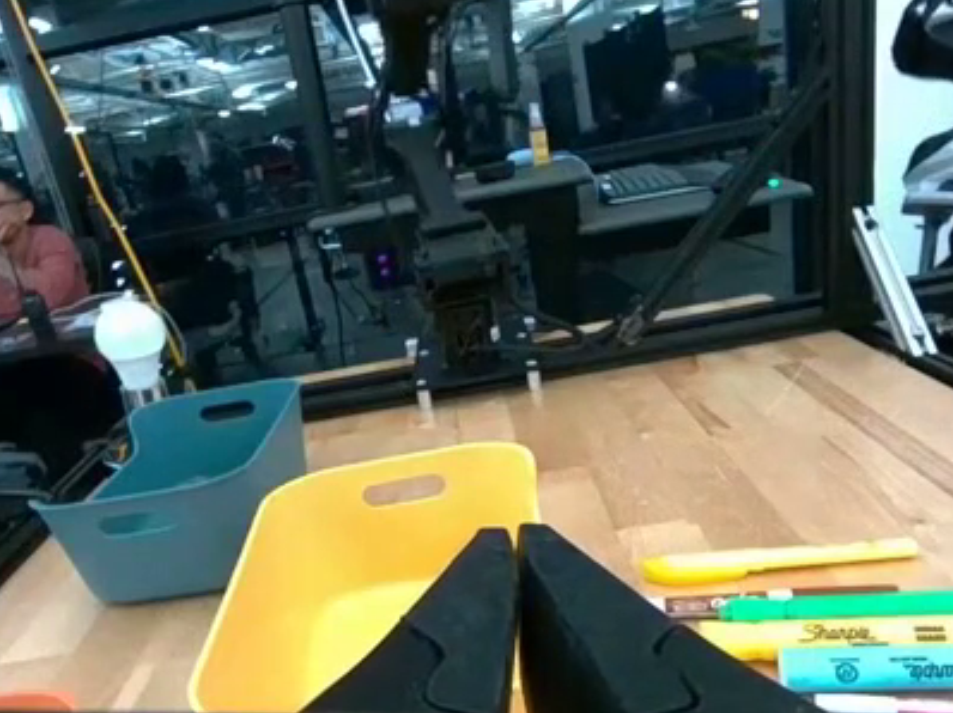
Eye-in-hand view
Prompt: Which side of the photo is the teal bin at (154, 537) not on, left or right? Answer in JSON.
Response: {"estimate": "right"}

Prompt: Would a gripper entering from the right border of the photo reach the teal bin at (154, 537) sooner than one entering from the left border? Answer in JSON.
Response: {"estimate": "no"}

